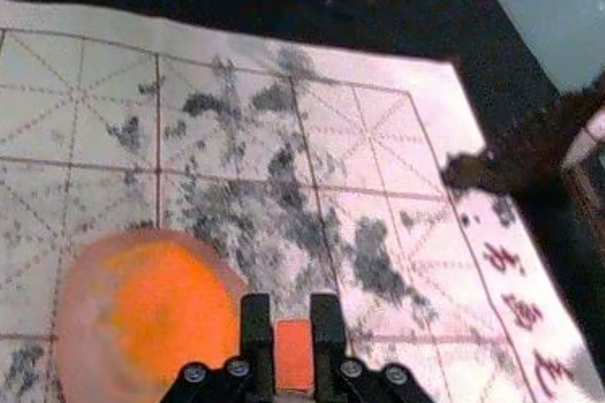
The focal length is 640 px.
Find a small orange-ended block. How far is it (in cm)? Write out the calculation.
Location: (293, 350)
Endpoints: (294, 321), (294, 390)
Size in pixels = 390 - 321 = 69 px
Real size ≈ 1.6 cm
Depth = focal length · real size / size in pixels = 640 · 1.6 / 69 = 14.8 cm
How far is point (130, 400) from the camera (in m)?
0.267
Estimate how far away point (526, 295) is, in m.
0.386
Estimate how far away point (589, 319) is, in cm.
38.6
